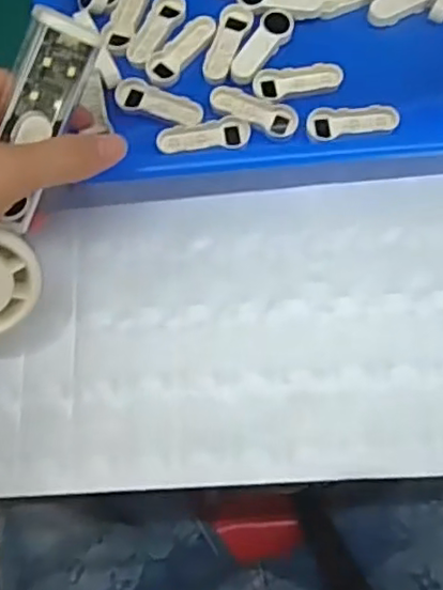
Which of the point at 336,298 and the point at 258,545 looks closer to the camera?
the point at 336,298

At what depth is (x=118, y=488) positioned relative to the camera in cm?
35.6

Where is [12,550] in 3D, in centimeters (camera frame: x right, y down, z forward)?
(-17.9, 21.6, 61.8)

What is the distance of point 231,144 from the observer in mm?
370

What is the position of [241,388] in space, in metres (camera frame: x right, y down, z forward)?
(0.010, 0.047, 0.359)

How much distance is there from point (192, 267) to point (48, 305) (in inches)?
3.10

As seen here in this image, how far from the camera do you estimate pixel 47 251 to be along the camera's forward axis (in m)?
0.37

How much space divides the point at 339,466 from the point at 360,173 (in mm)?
154

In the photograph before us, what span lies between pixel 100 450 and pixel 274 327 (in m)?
0.11

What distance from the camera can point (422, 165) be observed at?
1.222 feet

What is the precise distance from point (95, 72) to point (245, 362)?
179 mm

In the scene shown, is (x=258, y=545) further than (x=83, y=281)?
Yes

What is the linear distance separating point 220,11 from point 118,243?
0.487ft

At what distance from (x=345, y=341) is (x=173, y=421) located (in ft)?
0.32

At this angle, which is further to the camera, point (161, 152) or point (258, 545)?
point (258, 545)

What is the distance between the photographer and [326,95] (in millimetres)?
373

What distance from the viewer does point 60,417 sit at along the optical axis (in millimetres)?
361

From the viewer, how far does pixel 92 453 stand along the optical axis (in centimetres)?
35.7

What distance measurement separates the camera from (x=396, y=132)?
1.217ft

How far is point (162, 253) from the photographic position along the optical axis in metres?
0.37

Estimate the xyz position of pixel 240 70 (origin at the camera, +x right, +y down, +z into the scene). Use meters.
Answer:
(0.011, -0.127, 0.370)
